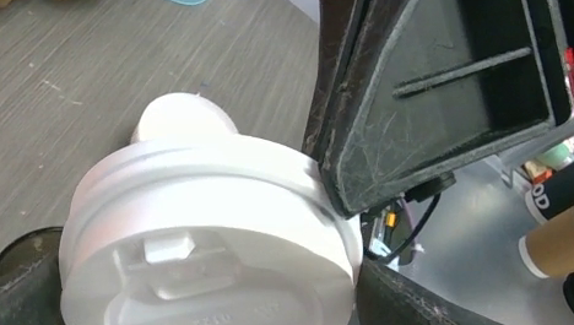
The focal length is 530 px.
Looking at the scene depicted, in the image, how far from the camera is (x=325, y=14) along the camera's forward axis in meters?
0.168

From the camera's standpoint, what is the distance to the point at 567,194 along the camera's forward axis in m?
0.807

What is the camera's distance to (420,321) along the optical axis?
10.4 centimetres

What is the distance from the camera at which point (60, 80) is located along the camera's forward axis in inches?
18.05

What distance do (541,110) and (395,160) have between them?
2.20 inches

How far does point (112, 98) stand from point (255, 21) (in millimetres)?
266

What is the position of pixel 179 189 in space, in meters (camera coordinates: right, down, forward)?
(-0.024, 0.006, 0.117)

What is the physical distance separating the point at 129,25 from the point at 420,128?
47.0 cm

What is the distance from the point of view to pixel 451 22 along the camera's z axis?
162 millimetres

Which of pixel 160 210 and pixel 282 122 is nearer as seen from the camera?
pixel 160 210

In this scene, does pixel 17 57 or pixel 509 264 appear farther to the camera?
pixel 509 264

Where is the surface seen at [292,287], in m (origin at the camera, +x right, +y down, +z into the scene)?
(0.001, 0.031, 0.131)

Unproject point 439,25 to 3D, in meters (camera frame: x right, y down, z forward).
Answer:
(0.042, -0.038, 0.158)

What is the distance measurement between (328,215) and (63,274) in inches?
2.64

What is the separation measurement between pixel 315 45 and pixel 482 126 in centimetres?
59.7

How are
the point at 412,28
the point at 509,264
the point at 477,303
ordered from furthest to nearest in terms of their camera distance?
the point at 509,264 → the point at 477,303 → the point at 412,28

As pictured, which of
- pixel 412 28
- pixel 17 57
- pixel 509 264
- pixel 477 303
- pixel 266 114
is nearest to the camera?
pixel 412 28

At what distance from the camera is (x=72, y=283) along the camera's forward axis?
0.119 metres

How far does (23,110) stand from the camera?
420mm

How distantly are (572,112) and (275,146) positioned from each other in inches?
3.67

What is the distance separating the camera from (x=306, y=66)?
70.3 centimetres

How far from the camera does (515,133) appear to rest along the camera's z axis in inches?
6.29

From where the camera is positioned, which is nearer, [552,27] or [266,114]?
[552,27]
